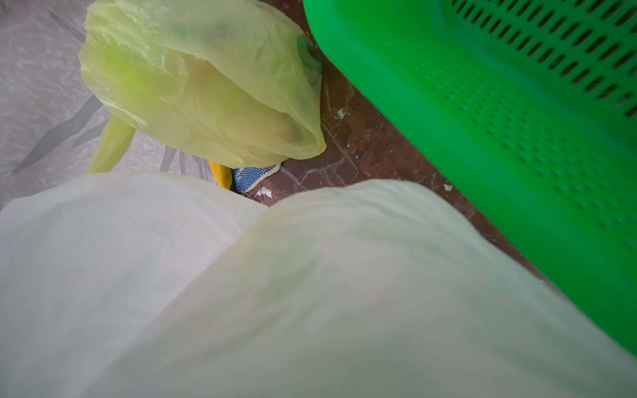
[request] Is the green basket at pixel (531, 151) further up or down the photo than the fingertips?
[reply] up
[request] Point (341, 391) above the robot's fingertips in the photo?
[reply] no
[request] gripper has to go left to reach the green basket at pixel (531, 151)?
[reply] no
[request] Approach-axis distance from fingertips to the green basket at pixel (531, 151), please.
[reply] 2.5 cm
